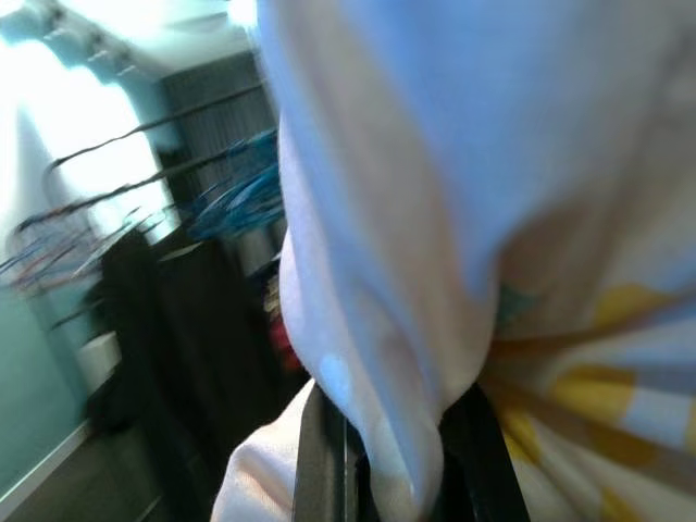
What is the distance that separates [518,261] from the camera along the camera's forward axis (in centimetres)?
6.8

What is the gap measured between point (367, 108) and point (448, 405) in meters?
0.046

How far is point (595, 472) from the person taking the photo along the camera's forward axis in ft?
0.265

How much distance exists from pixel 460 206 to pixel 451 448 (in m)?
0.036

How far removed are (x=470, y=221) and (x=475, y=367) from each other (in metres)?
0.023

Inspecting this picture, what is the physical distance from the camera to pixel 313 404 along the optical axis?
0.072 metres

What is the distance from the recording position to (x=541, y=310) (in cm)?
7.6

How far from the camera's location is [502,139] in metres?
0.062

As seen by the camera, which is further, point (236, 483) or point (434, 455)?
point (236, 483)

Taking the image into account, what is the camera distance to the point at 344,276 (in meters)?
0.063

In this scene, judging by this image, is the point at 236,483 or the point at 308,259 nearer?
the point at 308,259

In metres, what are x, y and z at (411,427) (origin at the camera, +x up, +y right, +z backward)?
(-0.024, 0.009, -0.063)

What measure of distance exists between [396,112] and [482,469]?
0.053 m

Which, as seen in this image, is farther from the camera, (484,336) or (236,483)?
(236,483)

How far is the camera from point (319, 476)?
62mm

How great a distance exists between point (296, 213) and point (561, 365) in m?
0.055

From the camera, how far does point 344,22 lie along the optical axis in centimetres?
6.3

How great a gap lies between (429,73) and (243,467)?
9.8 cm

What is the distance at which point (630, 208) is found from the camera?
6.8 cm

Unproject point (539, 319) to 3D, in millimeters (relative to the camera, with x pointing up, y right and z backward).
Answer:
(-11, 33, -77)

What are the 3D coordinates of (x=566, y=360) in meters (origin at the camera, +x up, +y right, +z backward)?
(-0.019, 0.039, -0.078)
